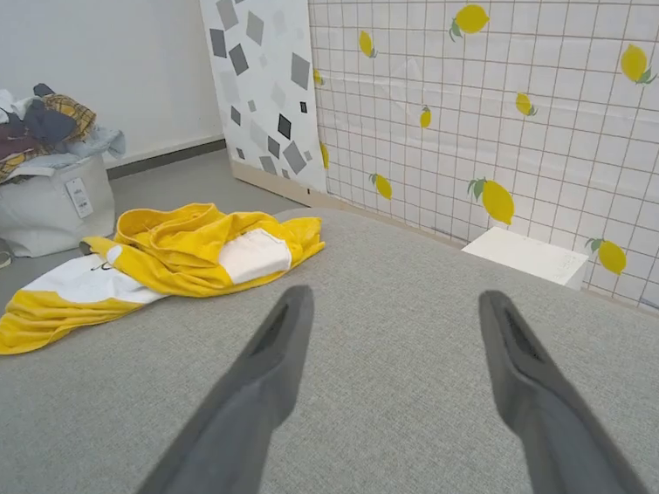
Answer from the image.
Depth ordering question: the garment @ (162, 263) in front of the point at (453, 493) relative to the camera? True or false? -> False.
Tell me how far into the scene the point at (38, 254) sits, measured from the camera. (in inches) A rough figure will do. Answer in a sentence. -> The z-distance from the camera to the point at (38, 254) is 54 inches.
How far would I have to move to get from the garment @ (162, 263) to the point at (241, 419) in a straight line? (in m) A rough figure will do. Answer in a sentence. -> The real-world distance between the garment @ (162, 263) and the point at (241, 419) is approximately 0.36 metres.
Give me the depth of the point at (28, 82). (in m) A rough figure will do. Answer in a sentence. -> The distance between the lens and the point at (28, 82) is 1.61 metres.
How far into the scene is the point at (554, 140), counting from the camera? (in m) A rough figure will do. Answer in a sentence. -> From the viewpoint of this photo, the point at (554, 140) is 0.79 metres away.
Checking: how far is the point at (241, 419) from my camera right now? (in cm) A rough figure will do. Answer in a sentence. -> The range from the camera to the point at (241, 419) is 8 centimetres.
